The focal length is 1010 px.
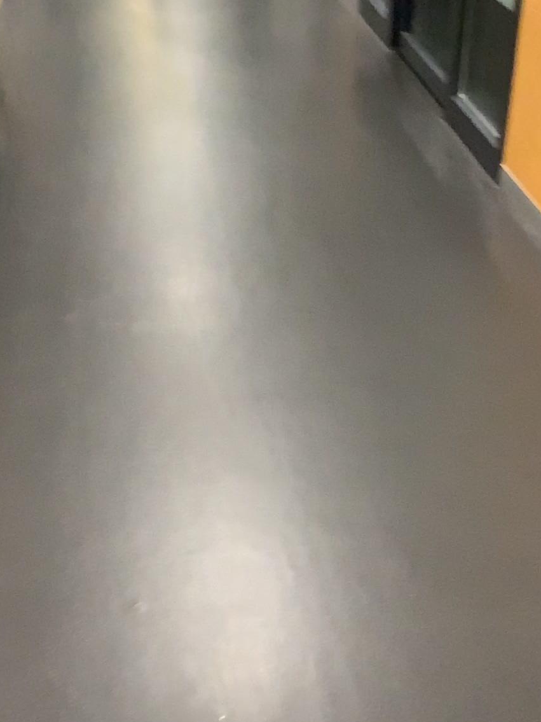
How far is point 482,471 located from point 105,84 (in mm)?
2650

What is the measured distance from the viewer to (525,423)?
2.25 meters

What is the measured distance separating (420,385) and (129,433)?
693 millimetres

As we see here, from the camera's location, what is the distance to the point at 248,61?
14.5 feet

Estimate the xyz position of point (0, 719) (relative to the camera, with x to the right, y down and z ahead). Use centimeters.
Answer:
(-43, 57, 159)

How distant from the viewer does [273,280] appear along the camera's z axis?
2.82 m

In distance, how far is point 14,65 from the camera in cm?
430

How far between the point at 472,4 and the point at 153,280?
1746 mm

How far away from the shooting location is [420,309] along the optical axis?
2.68 metres

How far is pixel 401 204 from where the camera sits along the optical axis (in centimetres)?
321

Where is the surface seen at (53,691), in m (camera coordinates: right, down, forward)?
(-0.35, 0.54, 1.64)

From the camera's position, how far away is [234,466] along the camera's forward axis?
7.01 feet

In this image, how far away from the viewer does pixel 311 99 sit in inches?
161

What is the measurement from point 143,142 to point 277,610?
2.25 m

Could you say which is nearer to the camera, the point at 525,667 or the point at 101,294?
the point at 525,667

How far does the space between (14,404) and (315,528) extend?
805 millimetres

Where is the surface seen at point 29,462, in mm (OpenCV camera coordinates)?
(-515, 216, 2152)

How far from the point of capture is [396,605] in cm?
179

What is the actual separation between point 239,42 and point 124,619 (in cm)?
348
